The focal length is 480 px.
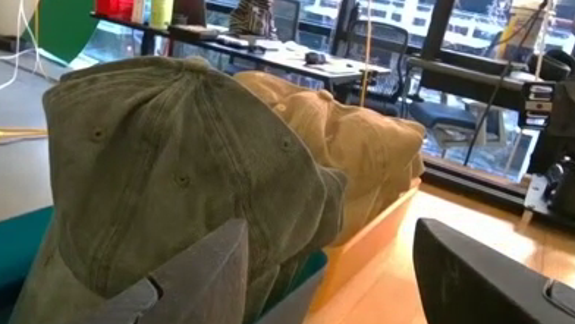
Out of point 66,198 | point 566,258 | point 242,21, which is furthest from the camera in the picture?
point 242,21

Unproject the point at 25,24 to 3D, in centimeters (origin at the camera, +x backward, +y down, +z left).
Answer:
(-452.9, -134.0, 254.5)

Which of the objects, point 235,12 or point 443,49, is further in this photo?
point 235,12

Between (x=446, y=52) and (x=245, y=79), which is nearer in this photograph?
(x=245, y=79)

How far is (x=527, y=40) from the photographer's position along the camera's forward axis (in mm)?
1273

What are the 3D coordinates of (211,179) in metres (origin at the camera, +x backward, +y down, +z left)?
(-0.261, 0.010, 0.042)

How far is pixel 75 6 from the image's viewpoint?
13.643 ft

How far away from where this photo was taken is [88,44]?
4334mm

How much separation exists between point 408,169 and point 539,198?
0.315 m

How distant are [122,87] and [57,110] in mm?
36

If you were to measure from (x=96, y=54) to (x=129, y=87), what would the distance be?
4.496 metres

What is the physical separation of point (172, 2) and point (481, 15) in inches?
70.39

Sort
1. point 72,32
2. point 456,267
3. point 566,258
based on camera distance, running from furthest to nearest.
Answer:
point 72,32 > point 566,258 > point 456,267

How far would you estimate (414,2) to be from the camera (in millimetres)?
3300

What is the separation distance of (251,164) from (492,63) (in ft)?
3.435

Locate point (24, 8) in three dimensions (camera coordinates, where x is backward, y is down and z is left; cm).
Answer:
(-451.9, -149.4, 255.6)

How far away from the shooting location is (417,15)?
3.305 meters

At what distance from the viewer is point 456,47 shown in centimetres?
121.6

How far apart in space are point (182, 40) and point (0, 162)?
1160mm

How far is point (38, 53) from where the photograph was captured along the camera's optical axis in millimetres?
4332

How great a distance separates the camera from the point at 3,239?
0.311 meters

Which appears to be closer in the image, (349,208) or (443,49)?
(349,208)

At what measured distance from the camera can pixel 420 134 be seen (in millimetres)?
491
